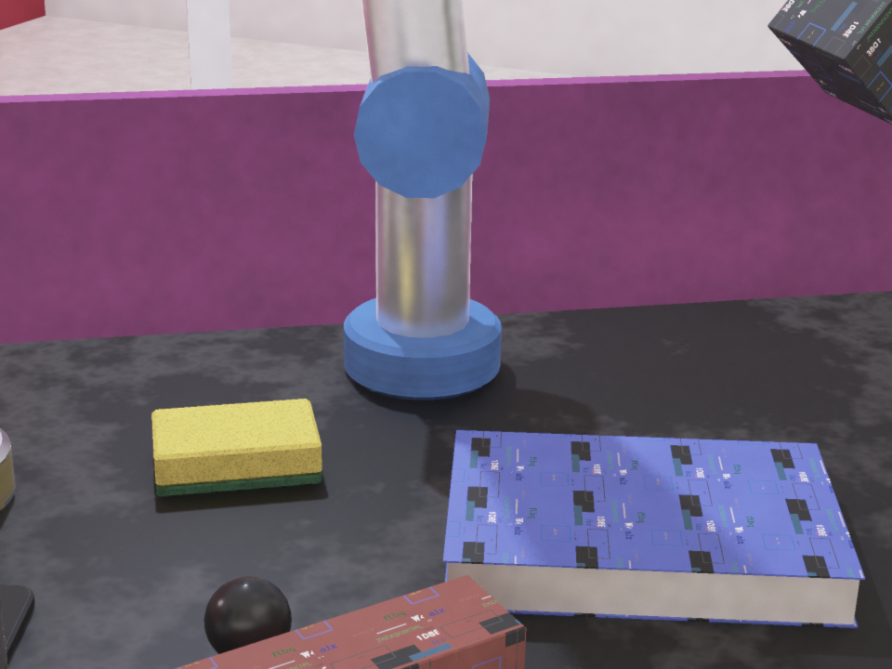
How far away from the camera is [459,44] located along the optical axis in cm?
89.7

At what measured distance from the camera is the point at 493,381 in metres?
0.983

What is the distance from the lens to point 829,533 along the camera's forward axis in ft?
2.498

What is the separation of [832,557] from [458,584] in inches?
7.29

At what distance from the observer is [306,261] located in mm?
1226

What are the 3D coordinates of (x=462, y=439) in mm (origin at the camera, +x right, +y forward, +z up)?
(9, 847, -58)

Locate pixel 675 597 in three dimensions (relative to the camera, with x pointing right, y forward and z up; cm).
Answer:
(11.1, 73.7, -12.7)

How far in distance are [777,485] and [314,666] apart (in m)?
0.287

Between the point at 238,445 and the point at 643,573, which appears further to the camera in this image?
the point at 238,445

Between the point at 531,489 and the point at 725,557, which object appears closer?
the point at 725,557

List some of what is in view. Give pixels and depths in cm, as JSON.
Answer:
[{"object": "book", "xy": [650, 529], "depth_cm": 76.3}, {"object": "sponge", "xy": [235, 447], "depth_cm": 84.1}]

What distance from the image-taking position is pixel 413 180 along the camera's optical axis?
90.3cm

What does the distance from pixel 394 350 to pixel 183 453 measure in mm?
166

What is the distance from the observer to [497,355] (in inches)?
38.51

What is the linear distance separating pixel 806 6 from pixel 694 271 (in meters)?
0.442

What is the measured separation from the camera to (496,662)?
673 mm

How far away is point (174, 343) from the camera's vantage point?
3.378ft

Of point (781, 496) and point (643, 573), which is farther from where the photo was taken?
point (781, 496)
